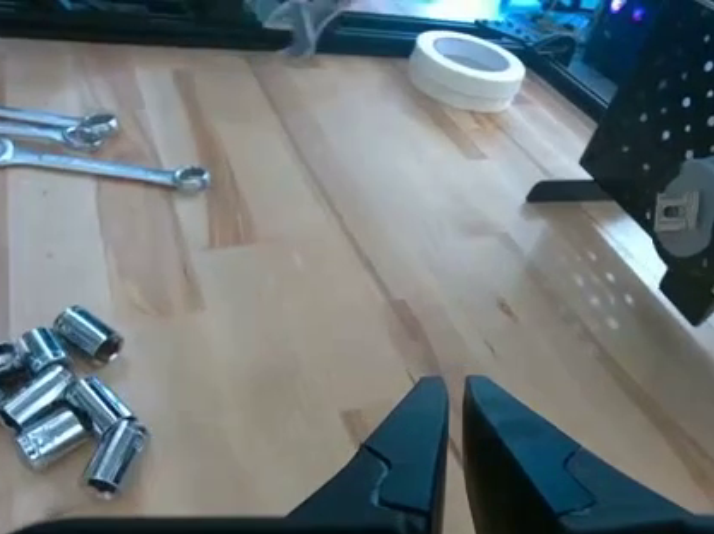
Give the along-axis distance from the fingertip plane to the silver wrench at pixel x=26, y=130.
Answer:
about 28.0 cm
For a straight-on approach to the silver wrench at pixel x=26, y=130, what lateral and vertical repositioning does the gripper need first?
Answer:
26.6 cm left, then 3.4 cm up
